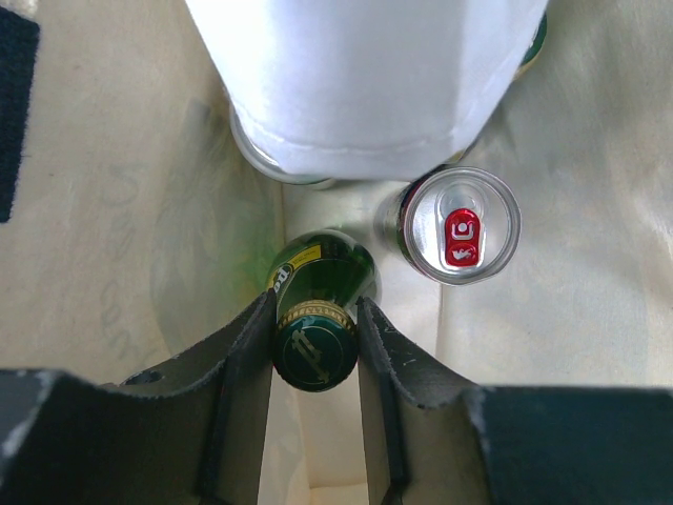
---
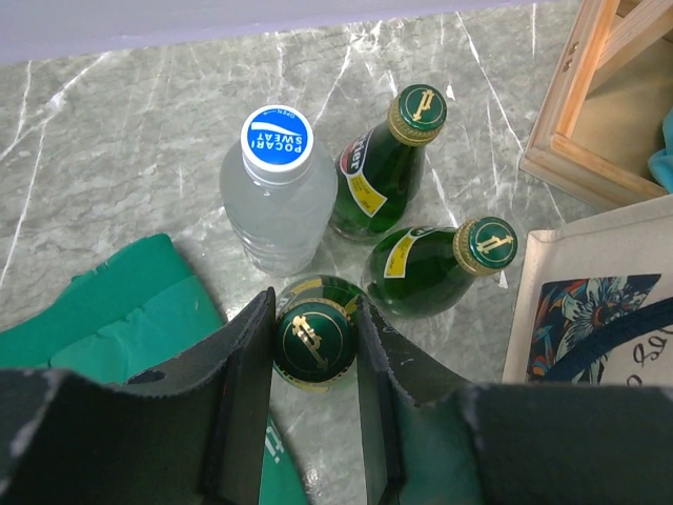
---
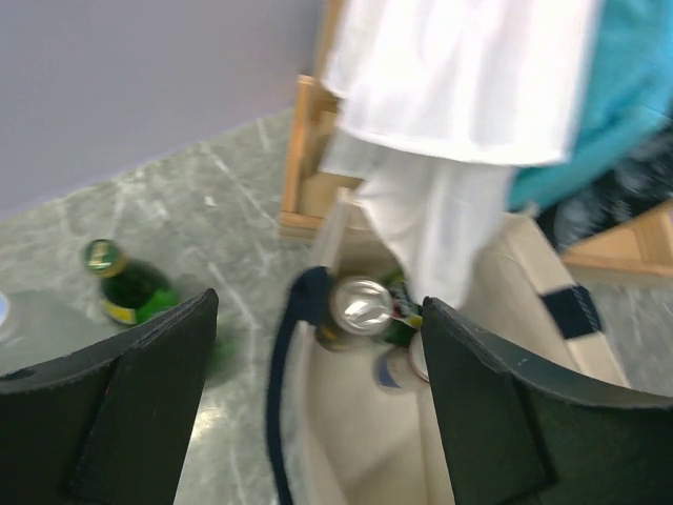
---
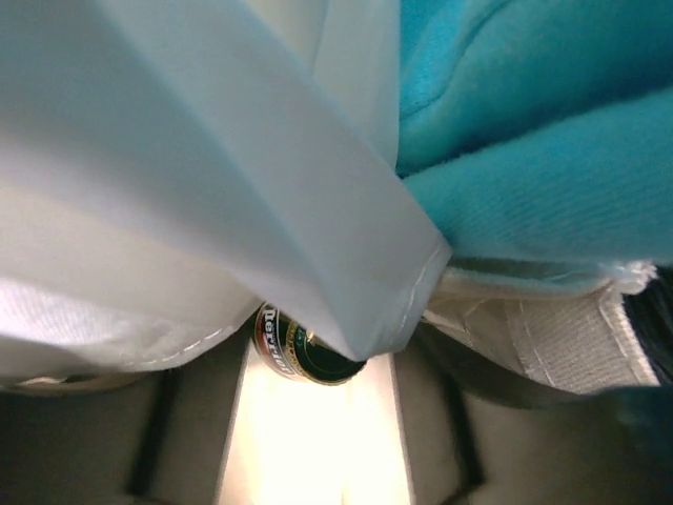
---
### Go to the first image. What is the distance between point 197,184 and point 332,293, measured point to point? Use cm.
7.9 cm.

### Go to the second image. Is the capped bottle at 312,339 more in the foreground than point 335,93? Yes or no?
Yes.

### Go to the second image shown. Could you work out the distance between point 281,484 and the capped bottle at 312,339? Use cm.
3.5 cm.

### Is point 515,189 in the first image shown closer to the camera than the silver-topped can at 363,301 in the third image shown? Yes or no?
Yes.

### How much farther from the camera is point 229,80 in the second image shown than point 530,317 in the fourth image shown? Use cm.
30.8 cm.

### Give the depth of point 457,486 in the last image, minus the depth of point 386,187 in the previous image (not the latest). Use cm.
-20.7 cm.

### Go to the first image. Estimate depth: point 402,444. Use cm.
3.1 cm.

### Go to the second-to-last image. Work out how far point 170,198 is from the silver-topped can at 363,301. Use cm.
31.0 cm.

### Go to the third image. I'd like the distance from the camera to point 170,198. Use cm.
53.0 cm.

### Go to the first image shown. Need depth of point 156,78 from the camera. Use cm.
12.3 cm.

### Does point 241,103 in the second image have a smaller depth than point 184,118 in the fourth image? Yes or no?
No.

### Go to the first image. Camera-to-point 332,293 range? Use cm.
18.4 cm.

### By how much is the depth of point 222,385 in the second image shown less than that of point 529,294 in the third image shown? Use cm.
24.5 cm.

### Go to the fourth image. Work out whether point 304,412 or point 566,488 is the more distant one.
Point 304,412.

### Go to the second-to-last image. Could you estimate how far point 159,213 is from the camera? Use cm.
52.0 cm.

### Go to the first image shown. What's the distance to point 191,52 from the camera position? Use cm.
14.3 cm.

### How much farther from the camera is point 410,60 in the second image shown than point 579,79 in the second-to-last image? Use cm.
26.0 cm.

